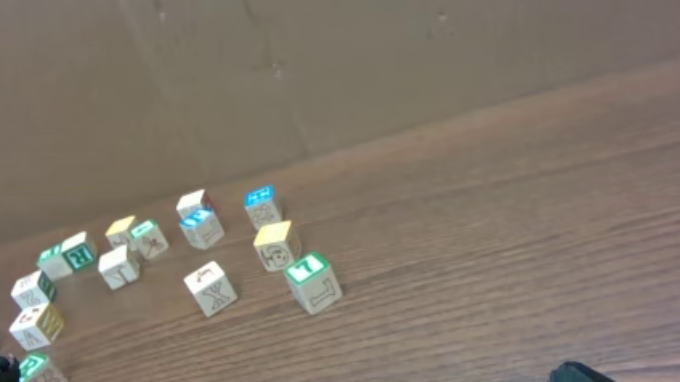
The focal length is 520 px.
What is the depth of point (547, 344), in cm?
29.5
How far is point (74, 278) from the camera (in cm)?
60.8
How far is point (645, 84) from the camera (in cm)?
49.9
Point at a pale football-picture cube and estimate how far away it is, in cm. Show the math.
Location: (209, 284)
Endpoints: (199, 270), (223, 307)
Apparent span = sqrt((223 - 199)**2 + (307 - 270)**2) = 44 px
True span ~ 3.8 cm
Distance from the camera = focal length * true span / apparent span = 520 * 3.8 / 44 = 44.9 cm
